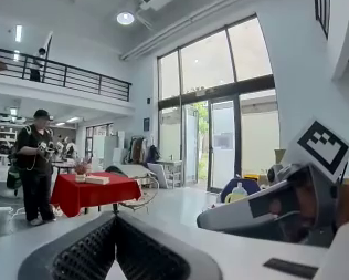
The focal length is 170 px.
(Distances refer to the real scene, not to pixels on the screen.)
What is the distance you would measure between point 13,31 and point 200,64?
5698 millimetres

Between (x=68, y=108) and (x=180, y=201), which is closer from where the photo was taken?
(x=180, y=201)

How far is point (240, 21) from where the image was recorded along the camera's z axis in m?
4.05

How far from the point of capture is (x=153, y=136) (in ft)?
17.20

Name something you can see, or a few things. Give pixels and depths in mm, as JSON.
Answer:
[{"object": "red-clothed table", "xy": [95, 191], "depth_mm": 1383}]

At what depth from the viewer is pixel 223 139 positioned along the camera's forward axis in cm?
441.9

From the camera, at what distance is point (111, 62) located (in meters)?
5.35

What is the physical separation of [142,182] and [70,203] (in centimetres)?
280.5

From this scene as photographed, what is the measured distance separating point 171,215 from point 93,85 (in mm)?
4419

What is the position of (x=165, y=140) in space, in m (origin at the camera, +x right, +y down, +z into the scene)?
(-0.283, 0.037, 5.297)

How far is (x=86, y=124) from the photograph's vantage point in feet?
19.21

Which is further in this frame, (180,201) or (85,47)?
(85,47)

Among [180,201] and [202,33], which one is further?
[202,33]

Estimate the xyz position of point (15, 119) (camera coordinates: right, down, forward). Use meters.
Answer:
(-3.940, -0.475, 2.921)

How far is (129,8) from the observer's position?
4262mm

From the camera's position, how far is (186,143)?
494.3 cm

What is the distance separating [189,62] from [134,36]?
2.37 m

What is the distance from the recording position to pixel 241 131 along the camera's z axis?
13.558 feet
